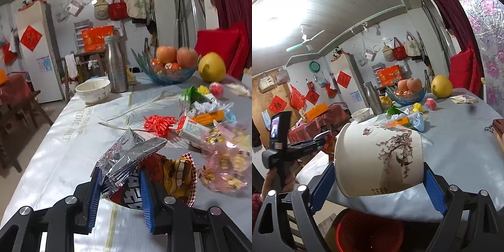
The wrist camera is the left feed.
i need the depth for the table @ column 76, row 147
Options: 97.5 centimeters | 46.6 centimeters | 67.4 centimeters | 32.3 centimeters
32.3 centimeters

How far is the steel flask @ column 117, row 65 located from the green packet @ column 190, row 96?
Options: 14.1 centimeters | 29.0 centimeters
29.0 centimeters

How wide is the white bowl @ column 93, row 90, so I know how far to open the claw?
Options: 2.6 centimeters | 5.3 centimeters | 10.5 centimeters | 1.3 centimeters
10.5 centimeters

What's the depth to the red ribbon @ column 158, row 125?
Options: 16.6 centimeters | 30.5 centimeters
30.5 centimeters

